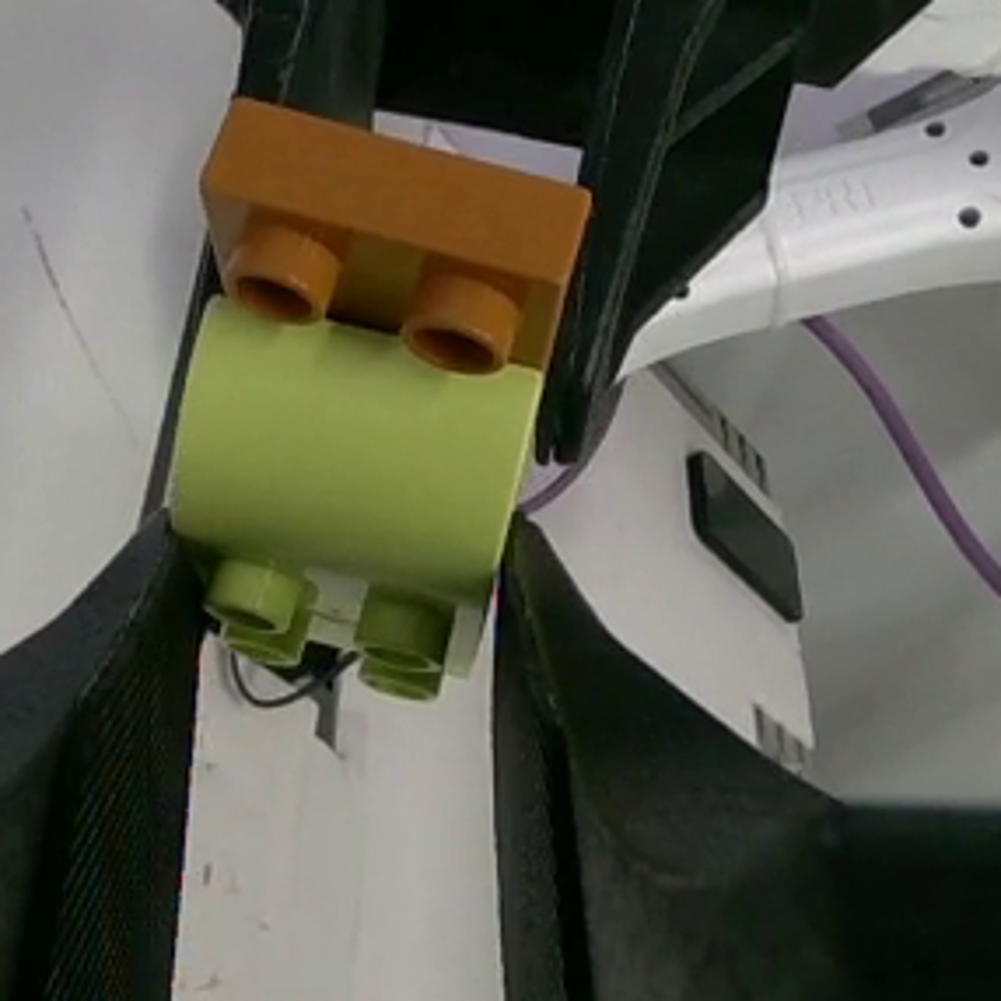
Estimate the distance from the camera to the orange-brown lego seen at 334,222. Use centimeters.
Around 10.9 cm.
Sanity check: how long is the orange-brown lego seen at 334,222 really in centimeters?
Roughly 3.0 cm.
